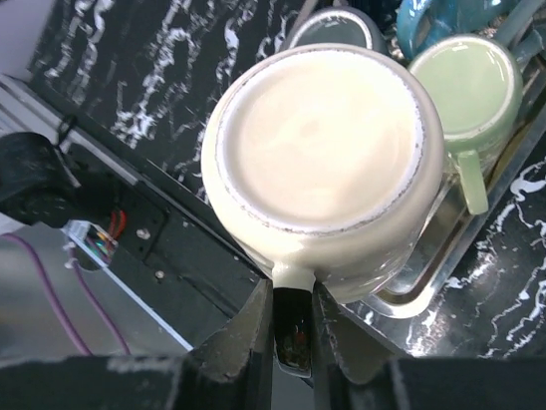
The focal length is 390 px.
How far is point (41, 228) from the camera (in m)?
0.565
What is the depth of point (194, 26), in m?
0.464
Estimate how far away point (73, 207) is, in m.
0.421
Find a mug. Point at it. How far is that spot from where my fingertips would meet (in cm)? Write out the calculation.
Where the fingertips would meet: pixel (293, 291), depth ≈ 14.9 cm
Mug: pixel (319, 127), depth ≈ 12.9 cm
Forward = object depth - fingertip depth = 12.9 - 14.9 = -2.0 cm
Right of the fingertips ≈ 0.9 cm
Down from the fingertips ≈ -5.7 cm
Straight-line distance = √(forward² + right² + down²) = √((-2.0)² + 0.9² + (-5.7)²) = 6.1 cm
